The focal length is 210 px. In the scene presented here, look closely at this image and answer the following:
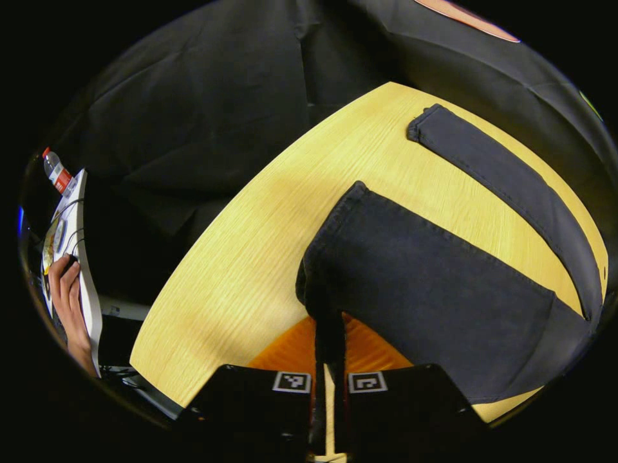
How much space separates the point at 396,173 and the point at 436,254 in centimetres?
10.6

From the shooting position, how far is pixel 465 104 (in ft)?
0.91

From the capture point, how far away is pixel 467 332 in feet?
0.38

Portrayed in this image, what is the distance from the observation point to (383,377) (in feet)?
0.19

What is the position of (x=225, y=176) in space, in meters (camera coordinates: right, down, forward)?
(-0.285, -0.209, 0.634)

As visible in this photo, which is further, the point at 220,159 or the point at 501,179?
the point at 220,159

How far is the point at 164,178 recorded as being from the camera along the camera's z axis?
0.54 meters

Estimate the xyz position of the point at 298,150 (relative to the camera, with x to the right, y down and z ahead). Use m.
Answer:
(-0.015, -0.108, 0.226)

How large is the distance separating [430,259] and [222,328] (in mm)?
187

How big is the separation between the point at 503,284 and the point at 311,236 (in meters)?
0.20

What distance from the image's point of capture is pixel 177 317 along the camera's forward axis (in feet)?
0.48

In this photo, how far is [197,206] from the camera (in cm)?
70.8

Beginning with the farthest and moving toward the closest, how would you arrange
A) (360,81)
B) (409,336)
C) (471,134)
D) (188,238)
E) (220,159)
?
(188,238) → (220,159) → (360,81) → (471,134) → (409,336)

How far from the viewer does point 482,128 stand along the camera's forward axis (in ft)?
0.82

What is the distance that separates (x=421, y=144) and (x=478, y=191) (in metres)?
0.10

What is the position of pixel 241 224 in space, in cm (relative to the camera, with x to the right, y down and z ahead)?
(-6.3, -0.7, 18.5)

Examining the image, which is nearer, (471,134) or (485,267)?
(485,267)

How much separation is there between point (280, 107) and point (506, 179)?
55.7 cm

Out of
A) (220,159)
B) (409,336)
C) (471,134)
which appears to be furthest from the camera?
(220,159)

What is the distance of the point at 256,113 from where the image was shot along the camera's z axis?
1.555ft

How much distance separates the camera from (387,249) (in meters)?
0.16

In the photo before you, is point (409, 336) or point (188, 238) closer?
point (409, 336)

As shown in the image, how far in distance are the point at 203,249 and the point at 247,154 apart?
0.51 meters
